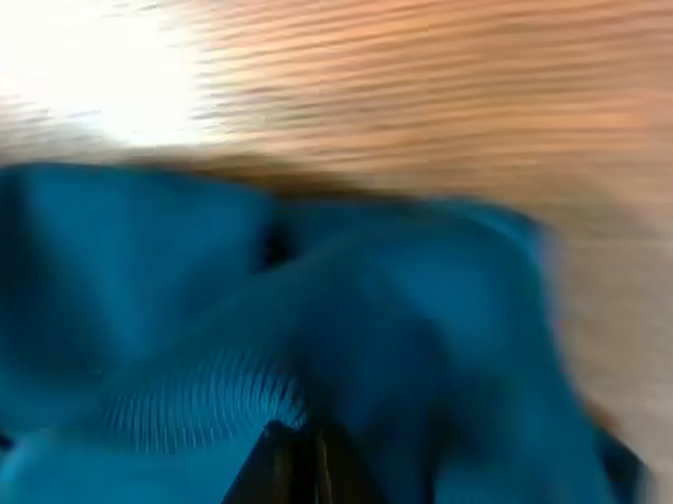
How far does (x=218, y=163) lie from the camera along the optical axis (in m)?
0.171

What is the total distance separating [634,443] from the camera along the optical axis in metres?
0.164

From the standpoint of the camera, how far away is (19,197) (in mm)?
169

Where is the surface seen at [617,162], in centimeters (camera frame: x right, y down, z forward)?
(7.2, -2.3, 14.3)

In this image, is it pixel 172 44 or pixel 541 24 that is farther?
pixel 172 44

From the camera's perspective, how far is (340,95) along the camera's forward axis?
15.6cm

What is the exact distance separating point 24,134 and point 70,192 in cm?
4.2

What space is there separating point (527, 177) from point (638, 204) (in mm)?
28

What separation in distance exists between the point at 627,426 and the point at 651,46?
104 millimetres

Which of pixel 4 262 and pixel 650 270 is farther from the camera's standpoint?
pixel 4 262

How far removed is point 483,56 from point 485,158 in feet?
0.087

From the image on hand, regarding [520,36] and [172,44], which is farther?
[172,44]

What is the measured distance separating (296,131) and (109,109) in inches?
2.54

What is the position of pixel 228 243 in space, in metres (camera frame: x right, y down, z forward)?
(-0.031, -0.002, 0.156)

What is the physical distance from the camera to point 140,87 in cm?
17.0

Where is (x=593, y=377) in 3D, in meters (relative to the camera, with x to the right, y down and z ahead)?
(0.073, 0.036, 0.161)

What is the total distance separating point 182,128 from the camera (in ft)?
0.560

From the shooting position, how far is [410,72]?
14.9 centimetres

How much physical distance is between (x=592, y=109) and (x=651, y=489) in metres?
0.113

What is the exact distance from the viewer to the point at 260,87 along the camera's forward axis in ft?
0.528

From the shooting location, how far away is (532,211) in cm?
15.2
